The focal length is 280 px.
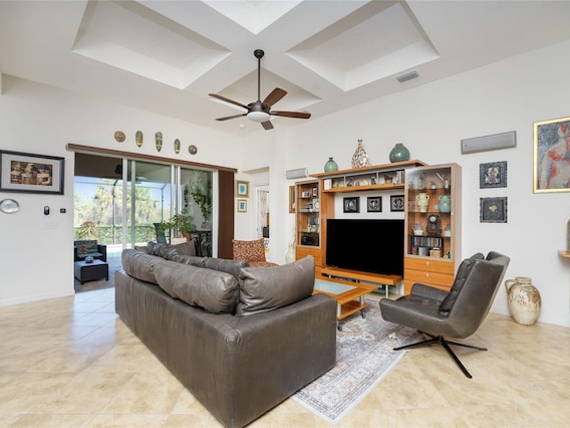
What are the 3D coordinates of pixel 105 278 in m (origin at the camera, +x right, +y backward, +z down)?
(-3.34, -5.33, 1.21)

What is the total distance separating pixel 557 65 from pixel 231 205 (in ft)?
18.7

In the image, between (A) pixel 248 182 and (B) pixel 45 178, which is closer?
(B) pixel 45 178

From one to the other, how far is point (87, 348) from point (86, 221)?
3.25 m

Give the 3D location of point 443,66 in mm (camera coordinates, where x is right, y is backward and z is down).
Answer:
(2025, -3446, -1878)

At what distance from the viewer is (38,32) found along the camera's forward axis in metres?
2.94

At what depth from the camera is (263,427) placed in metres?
1.59

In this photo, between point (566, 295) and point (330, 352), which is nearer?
point (330, 352)

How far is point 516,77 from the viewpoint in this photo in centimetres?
322

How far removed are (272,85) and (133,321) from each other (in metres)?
3.71

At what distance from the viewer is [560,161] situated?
116 inches

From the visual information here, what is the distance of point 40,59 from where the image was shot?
3.48m

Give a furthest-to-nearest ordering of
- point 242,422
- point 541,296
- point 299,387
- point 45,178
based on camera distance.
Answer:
point 45,178, point 541,296, point 299,387, point 242,422

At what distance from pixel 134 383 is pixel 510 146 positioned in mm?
4470

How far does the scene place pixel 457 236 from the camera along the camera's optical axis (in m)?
3.50

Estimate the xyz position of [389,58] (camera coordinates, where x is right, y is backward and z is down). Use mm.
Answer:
(1422, -3671, -2092)

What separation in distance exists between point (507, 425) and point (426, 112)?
3677 mm

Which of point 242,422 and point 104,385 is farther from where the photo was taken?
point 104,385

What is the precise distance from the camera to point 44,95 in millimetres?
4239

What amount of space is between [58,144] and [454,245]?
5.87 m

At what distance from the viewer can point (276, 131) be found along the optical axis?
578 cm

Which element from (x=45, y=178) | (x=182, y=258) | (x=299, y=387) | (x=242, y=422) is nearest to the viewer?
(x=242, y=422)

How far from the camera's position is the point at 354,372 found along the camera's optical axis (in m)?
2.12
